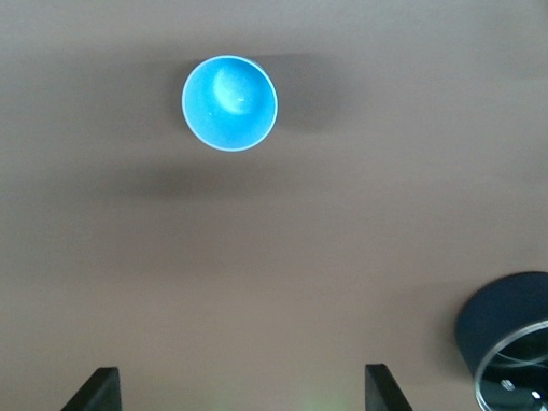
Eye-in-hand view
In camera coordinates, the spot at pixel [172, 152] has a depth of 0.440 m.
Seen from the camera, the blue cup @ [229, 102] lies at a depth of 0.407 m.
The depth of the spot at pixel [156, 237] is 0.487 m.
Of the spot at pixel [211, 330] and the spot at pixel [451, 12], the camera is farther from the spot at pixel [211, 330].
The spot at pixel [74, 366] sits 0.592 m from the camera.
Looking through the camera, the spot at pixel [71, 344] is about 0.573 m away.
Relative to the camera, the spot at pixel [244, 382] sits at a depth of 0.591 m.
